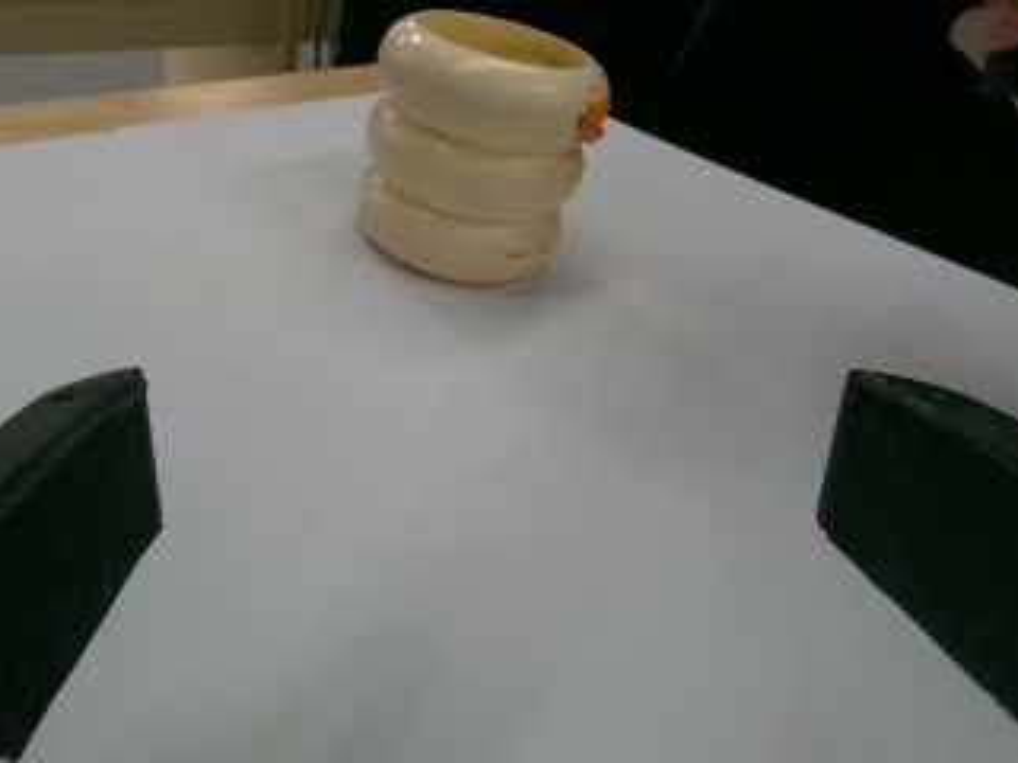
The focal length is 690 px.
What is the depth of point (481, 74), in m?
0.267
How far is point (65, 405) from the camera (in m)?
0.083
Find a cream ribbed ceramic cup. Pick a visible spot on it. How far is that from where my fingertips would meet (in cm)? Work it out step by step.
Where the fingertips would meet: pixel (475, 427), depth ≈ 11.4 cm
Cream ribbed ceramic cup: pixel (488, 109), depth ≈ 27.1 cm
Ahead = object depth − fingertip depth = 27.1 − 11.4 = 15.7 cm
Right of the fingertips ≈ 1.9 cm
Down from the fingertips ≈ -11.5 cm
Total distance = √(ahead² + right² + down²) = √(15.7² + 1.9² + (-11.5)²) = 19.6 cm
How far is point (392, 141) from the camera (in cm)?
29.7
